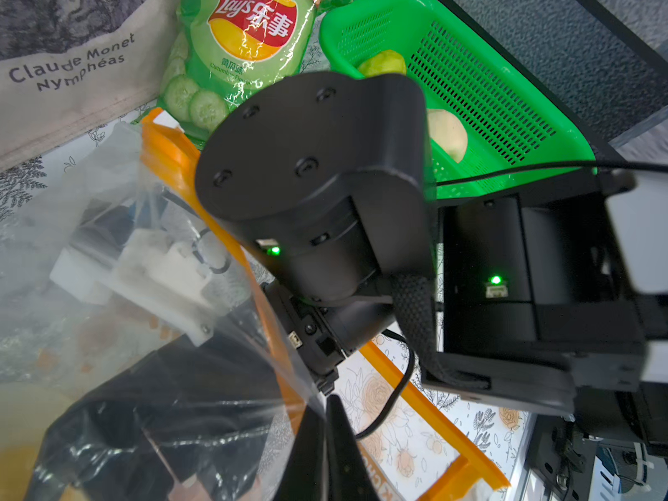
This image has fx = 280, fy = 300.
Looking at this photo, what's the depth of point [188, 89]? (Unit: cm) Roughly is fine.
about 26 cm
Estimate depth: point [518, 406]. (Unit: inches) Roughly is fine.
about 4 in
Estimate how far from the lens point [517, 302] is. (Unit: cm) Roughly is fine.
about 10 cm
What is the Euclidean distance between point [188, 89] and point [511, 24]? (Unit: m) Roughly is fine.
about 0.47 m
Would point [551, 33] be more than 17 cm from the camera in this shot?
yes
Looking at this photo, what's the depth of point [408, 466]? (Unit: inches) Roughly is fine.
about 11 in
